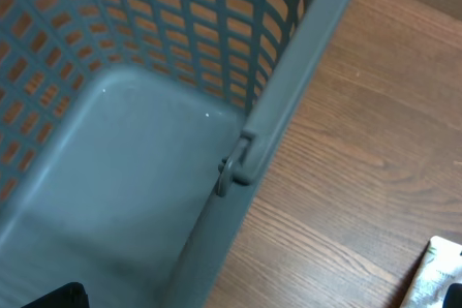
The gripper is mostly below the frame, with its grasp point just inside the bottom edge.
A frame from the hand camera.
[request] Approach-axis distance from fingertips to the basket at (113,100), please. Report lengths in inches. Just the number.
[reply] 13.8
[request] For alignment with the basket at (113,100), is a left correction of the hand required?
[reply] Yes.
